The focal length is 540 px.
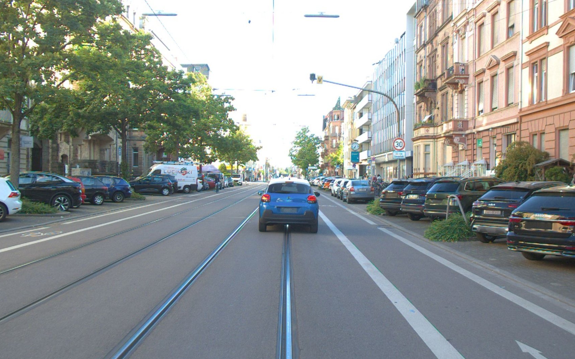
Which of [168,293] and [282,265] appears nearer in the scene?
[168,293]

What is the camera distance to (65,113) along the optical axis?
33.2 m

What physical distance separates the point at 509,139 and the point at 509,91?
271 cm

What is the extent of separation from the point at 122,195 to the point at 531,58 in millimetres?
23684

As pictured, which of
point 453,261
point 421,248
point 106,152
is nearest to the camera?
point 453,261

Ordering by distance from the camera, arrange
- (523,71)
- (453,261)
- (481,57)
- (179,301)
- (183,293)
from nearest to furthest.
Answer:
(179,301), (183,293), (453,261), (523,71), (481,57)

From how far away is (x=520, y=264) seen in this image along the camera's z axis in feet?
33.5

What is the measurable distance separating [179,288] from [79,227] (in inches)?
432

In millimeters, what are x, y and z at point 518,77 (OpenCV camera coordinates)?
(12817, -5396, 29750)

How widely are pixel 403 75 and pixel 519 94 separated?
31123 mm

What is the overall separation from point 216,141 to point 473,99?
33.0 m

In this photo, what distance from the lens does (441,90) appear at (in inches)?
1756

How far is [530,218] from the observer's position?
988cm

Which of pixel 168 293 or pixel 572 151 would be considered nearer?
pixel 168 293

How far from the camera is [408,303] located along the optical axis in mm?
6855

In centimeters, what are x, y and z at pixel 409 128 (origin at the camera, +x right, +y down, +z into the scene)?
(1328, -525, 5866)

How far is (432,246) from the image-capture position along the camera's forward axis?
521 inches

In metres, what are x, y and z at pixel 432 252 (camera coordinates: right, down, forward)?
(3.26, 1.57, 12.12)

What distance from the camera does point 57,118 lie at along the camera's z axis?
34.1 metres

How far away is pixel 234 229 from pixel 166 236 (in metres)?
2.39

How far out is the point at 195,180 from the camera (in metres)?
49.2

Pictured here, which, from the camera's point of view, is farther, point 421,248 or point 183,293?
point 421,248

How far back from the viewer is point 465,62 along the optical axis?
3800 centimetres
